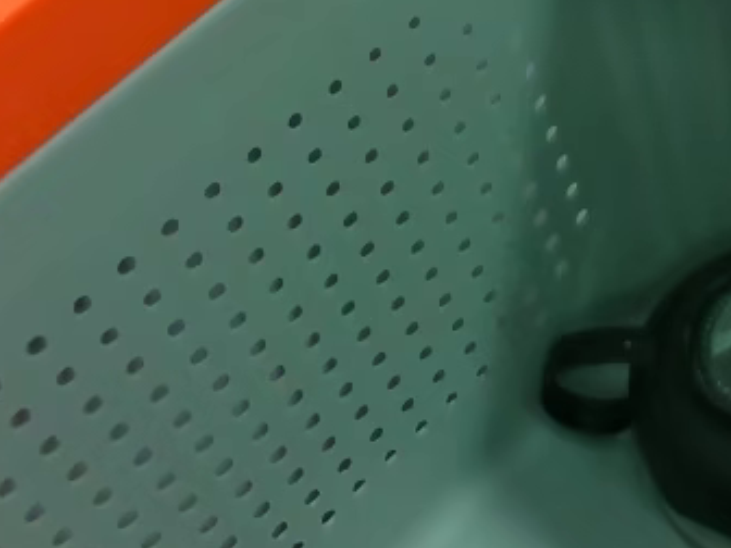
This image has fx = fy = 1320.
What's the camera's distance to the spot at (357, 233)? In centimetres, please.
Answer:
27.0 cm
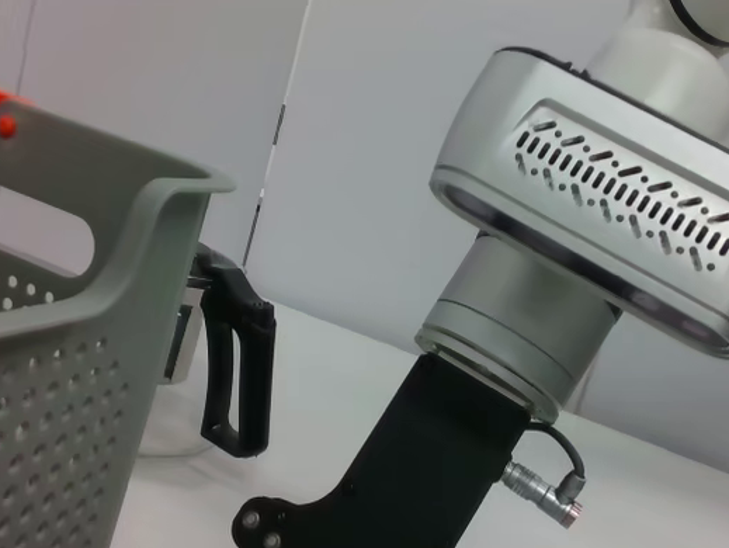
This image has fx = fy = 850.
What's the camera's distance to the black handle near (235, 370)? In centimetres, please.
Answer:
50.7 cm
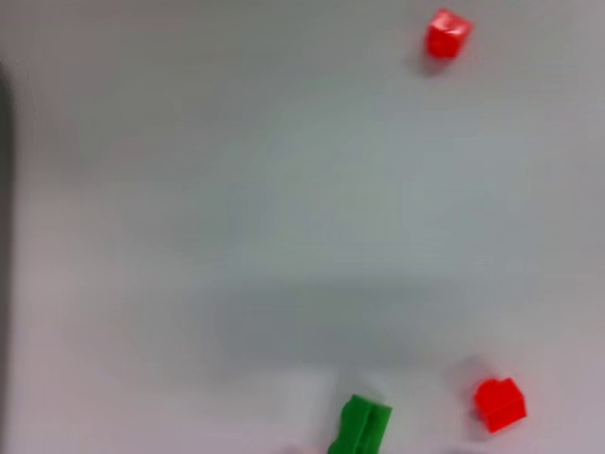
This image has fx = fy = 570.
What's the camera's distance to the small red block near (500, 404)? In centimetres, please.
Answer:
21.1 cm
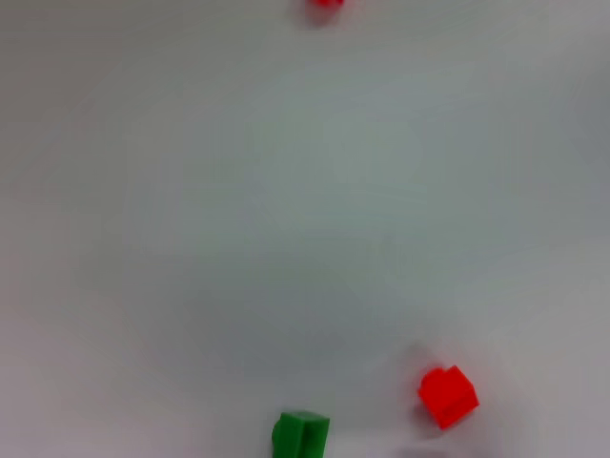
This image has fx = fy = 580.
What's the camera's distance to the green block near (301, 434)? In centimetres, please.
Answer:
18.5 cm
